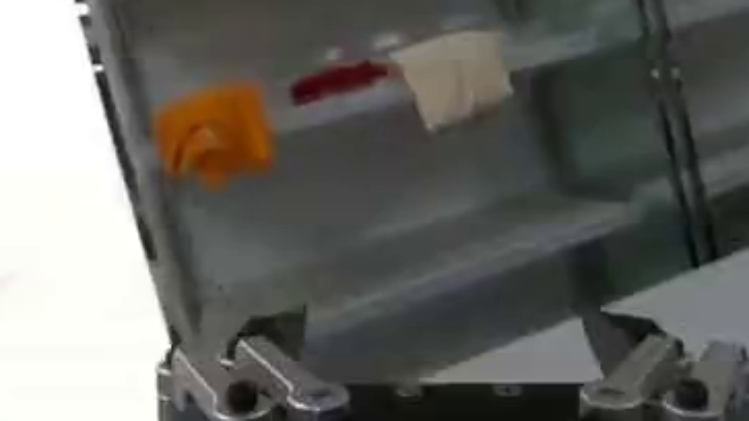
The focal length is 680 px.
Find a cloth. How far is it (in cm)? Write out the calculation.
Location: (454, 69)
Edge pixels: (444, 37), (470, 116)
Span in the image = sqrt((470 - 444)**2 + (116 - 37)**2) = 83 px
True span ~ 15.3 cm
Depth = focal length * true span / span in the image = 680 * 15.3 / 83 = 125.3 cm
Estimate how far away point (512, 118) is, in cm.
169.3
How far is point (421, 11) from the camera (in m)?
1.651
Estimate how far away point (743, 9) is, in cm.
146.4
